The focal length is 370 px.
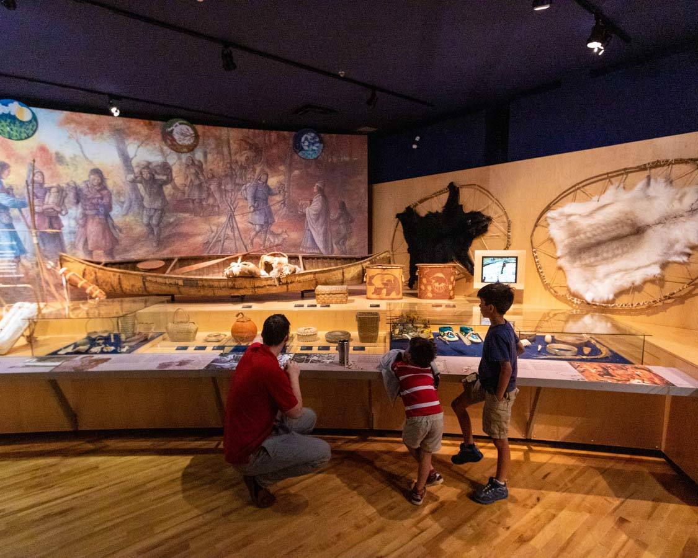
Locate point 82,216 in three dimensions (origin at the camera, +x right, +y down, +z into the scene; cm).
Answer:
(-448, -106, 620)

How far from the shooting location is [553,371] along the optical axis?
10.2 ft

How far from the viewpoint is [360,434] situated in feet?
12.5

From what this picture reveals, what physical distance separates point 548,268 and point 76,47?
6.86 metres

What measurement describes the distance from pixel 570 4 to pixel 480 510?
477 centimetres

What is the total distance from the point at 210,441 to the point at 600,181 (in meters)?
5.70

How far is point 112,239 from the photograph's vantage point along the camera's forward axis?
639cm

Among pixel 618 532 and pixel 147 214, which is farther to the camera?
pixel 147 214

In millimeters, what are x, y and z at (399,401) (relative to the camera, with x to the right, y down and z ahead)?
(507, 1236, 3730)

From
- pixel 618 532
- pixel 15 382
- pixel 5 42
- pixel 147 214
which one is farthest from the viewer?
pixel 147 214

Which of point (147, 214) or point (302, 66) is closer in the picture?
point (302, 66)

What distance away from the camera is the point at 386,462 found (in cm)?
333

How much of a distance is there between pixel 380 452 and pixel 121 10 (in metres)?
5.09

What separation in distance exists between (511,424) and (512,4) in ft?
13.8

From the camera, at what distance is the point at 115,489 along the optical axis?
2984 mm

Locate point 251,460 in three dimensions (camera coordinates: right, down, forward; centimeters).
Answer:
(-68, 128, 259)

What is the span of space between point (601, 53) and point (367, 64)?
2727 mm

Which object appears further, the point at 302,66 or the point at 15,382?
the point at 302,66

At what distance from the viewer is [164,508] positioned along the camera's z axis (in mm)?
2766

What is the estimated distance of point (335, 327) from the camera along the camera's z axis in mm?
4602

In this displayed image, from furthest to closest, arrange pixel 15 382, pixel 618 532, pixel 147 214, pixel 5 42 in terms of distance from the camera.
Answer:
1. pixel 147 214
2. pixel 5 42
3. pixel 15 382
4. pixel 618 532

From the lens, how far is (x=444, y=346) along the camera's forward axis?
3.67 m

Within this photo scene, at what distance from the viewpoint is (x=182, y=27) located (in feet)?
13.4
